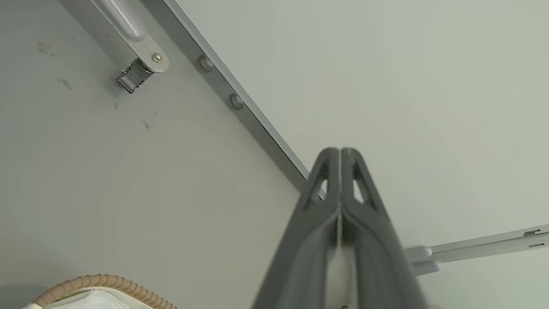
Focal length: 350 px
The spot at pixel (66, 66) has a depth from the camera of 541 mm.
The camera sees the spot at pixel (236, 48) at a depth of 652 mm.
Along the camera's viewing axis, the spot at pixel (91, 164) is 530 mm out.
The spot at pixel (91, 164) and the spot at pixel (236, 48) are 308 mm apart.
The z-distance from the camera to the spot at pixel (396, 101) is 616 mm.
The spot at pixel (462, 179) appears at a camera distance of 685 mm.
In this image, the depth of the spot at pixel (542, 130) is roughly 558 mm.
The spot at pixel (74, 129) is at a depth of 525 mm.
